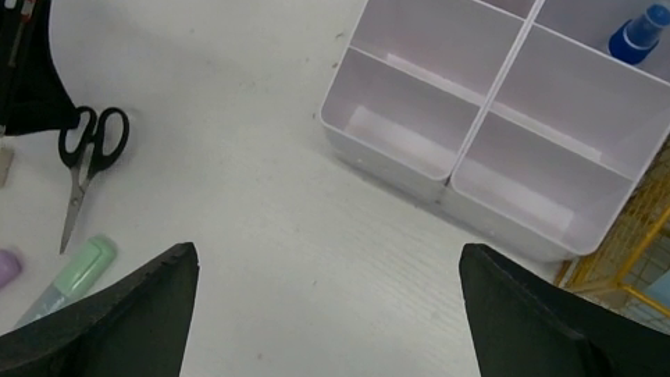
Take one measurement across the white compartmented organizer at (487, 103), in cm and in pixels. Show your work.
Actual span: about 19.2 cm
Opposite edges: (365, 10), (661, 140)
Apparent span = sqrt((661 - 365)^2 + (140 - 10)^2) = 323 px
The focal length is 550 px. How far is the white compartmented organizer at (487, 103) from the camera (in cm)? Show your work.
Depth = focal length * actual span / apparent span = 550 * 19.2 / 323 = 32.7 cm
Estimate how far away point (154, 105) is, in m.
0.448
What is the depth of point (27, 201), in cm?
43.5
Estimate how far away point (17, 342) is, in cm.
8.3
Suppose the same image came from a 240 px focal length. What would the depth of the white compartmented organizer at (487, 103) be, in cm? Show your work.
Depth = focal length * actual span / apparent span = 240 * 19.2 / 323 = 14.3 cm
